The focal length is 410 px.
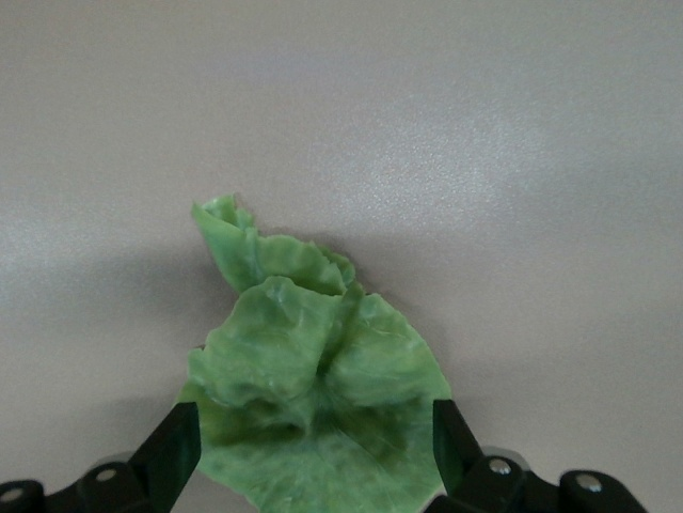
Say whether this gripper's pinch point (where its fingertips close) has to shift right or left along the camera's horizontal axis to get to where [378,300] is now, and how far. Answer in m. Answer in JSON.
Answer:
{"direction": "right", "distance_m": 0.024}

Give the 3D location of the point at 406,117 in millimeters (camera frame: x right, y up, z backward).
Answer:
(24, 55, -161)

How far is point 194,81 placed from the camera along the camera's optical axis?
162 millimetres

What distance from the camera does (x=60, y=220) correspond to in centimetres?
16.7

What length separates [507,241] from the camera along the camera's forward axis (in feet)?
0.539

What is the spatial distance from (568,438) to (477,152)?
0.124 m

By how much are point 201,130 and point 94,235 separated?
0.061 m

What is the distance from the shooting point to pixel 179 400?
0.162 m

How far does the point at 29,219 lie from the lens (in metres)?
0.168

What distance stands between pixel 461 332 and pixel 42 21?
20.7 cm

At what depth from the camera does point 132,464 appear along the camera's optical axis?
0.369 ft

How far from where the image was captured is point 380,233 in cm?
16.5

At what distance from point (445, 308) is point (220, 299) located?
3.61 inches

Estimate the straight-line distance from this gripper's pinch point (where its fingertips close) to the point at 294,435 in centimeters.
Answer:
1.5

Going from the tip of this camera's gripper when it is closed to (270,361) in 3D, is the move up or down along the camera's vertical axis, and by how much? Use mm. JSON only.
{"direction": "up", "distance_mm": 21}

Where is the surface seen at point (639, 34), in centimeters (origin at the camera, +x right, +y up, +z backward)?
(11.3, 8.6, -15.7)

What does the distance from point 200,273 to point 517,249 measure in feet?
0.420

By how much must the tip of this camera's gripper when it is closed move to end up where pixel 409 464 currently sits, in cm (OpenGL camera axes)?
(3.7, -2.3, -0.1)

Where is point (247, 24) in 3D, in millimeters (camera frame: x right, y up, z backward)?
(-38, 91, -160)

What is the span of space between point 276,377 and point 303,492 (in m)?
0.051

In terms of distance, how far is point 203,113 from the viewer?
0.163 meters

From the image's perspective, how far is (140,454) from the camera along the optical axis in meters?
0.115
